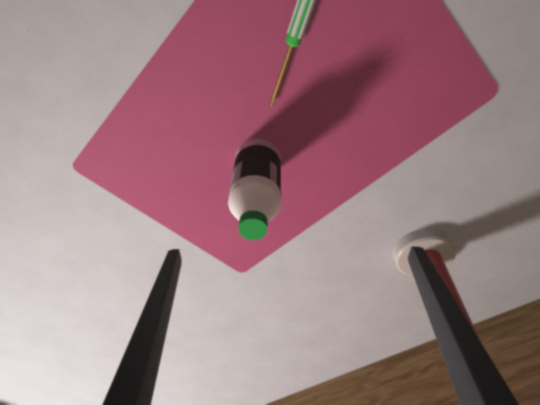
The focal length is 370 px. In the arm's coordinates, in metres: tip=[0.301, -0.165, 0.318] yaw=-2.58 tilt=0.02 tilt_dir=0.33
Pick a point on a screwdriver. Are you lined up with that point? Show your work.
Screwdriver: pixel (294, 36)
Spot straight below the gripper: (284, 42)
Offset right in the image: about 0.010 m
Offset up in the image: about 0.009 m
Image right, in the arm's axes = (cos(yaw), sin(yaw)) = (cos(-2.58), sin(-2.58)) = (-0.846, -0.533)
Image up, in the arm's axes = (-sin(yaw), cos(yaw)) = (0.533, -0.846)
Move = offset right * image right + offset up * image up = 0.010 * (-0.846, -0.533) + 0.009 * (0.533, -0.846) = (-0.004, -0.013) m
New position = tip + move = (0.301, -0.165) + (-0.004, -0.013) = (0.297, -0.178) m
Distance to move = sqrt((-0.004)^2 + (-0.013)^2) = 0.014 m
Lined up (within 0.02 m)? 0.014 < 0.02, so yes
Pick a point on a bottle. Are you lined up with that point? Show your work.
Bottle: pixel (256, 187)
Spot straight below the gripper: (284, 42)
Offset right in the image: about -0.030 m
Offset up in the image: about -0.118 m
Image right, in the arm's axes = (cos(yaw), sin(yaw)) = (cos(-2.58), sin(-2.58)) = (-0.846, -0.533)
Image up, in the arm's axes = (-sin(yaw), cos(yaw)) = (0.533, -0.846)
Move = offset right * image right + offset up * image up = -0.030 * (-0.846, -0.533) + (-0.118) * (0.533, -0.846) = (-0.038, 0.116) m
New position = tip + move = (0.301, -0.165) + (-0.038, 0.116) = (0.263, -0.049) m
Distance to move = sqrt((-0.038)^2 + 0.116^2) = 0.122 m
Lined up (within 0.02 m)? 0.122 >= 0.02, so no
